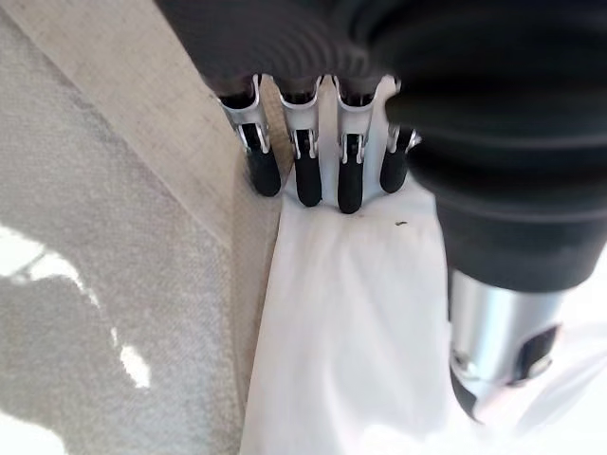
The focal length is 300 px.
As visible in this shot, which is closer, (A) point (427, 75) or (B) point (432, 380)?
(A) point (427, 75)

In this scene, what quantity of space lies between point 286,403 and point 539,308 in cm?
12.3

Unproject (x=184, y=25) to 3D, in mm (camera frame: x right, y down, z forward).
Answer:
(-29, -50, 68)

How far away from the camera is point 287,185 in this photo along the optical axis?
0.550 feet

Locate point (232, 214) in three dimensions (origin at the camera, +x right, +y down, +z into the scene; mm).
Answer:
(-43, -17, 165)

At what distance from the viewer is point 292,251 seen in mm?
162

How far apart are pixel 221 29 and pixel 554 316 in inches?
3.97

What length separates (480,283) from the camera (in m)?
0.070

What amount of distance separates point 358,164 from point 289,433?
0.448 feet

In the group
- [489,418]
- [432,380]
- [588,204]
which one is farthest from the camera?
[432,380]

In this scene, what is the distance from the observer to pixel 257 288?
16.3 centimetres

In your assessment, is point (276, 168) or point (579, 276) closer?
point (579, 276)

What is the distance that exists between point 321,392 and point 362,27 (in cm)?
14.6

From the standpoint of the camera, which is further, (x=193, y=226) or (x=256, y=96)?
(x=193, y=226)

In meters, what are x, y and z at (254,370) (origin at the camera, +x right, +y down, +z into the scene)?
(-0.029, 0.066, 0.156)

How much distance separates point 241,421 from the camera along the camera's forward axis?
15.7 centimetres

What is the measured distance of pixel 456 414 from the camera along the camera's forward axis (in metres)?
0.143

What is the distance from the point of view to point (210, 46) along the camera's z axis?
0.072m

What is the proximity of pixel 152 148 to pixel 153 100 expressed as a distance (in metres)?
0.028

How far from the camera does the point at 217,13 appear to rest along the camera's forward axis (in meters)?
0.061

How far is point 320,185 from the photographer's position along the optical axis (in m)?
0.156

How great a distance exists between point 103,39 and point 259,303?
6.99 inches

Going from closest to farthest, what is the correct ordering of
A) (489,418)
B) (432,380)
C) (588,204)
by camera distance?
1. (588,204)
2. (489,418)
3. (432,380)
